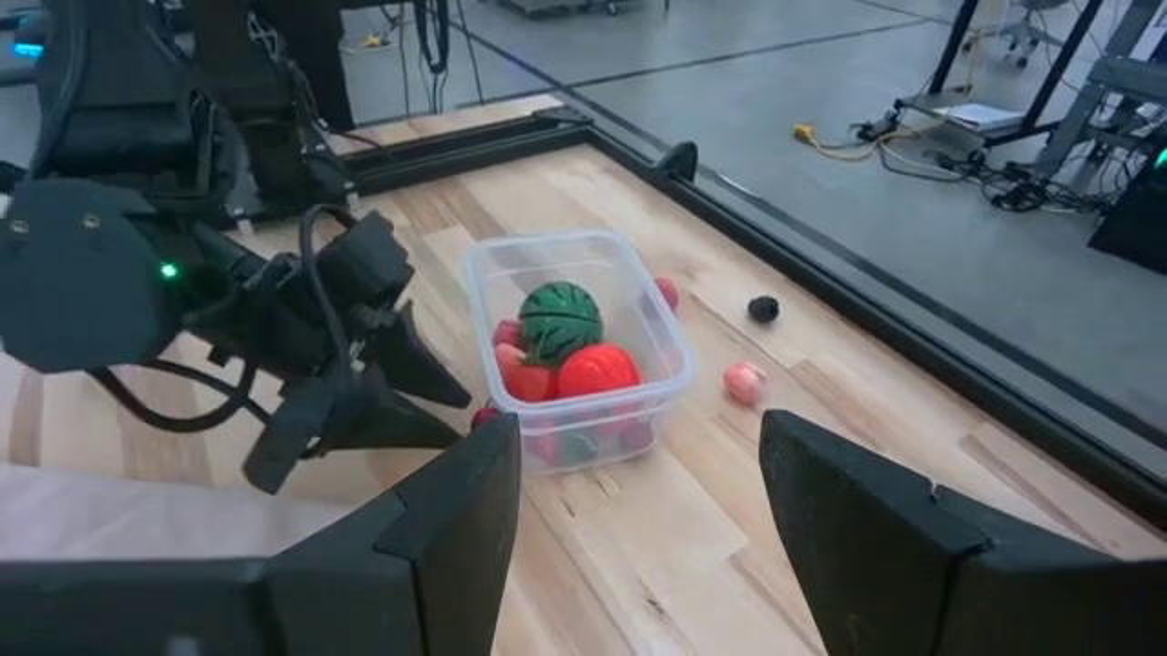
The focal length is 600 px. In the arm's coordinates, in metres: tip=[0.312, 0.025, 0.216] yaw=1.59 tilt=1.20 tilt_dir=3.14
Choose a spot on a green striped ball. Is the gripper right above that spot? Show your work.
Green striped ball: pixel (558, 314)
Going straight down, the gripper lands: below the picture
Error right in the picture ≈ -0.018 m
Error up in the picture ≈ 0.247 m
Picture right, in the arm's axes = (cos(yaw), sin(yaw)) = (cos(1.59), sin(1.59)) = (-0.019, 1.000)
Picture up, in the arm's axes = (-sin(yaw), cos(yaw)) = (-1.000, -0.019)
Move = error right * picture right + error up * picture up = -0.018 * (-0.019, 1.000) + 0.247 * (-1.000, -0.019) = (-0.247, -0.023) m
Goal = tip + move = (0.312, 0.025) + (-0.247, -0.023) = (0.065, 0.002) m
Length of the move = sqrt((-0.247)^2 + (-0.023)^2) = 0.248 m
Lined up (within 0.02 m)? 0.248 >= 0.02, so no
